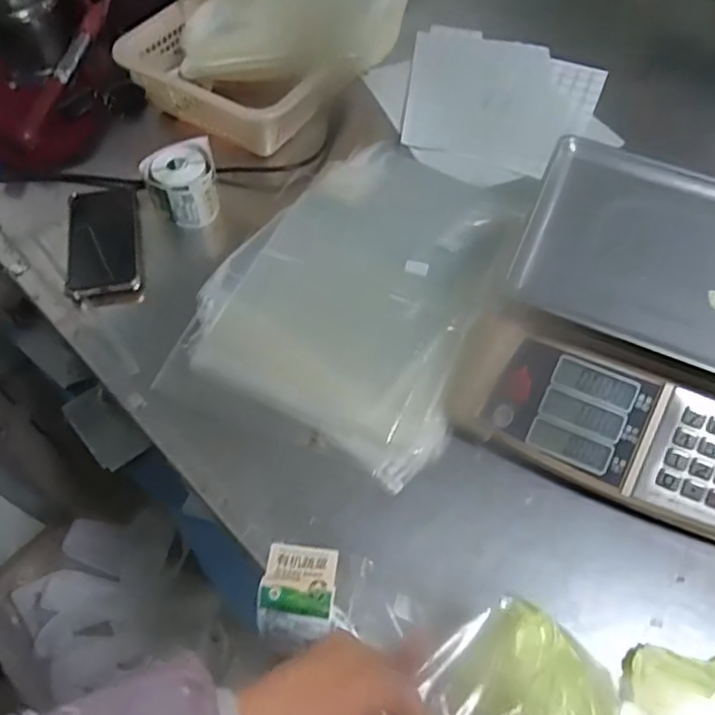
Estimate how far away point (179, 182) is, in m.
0.681
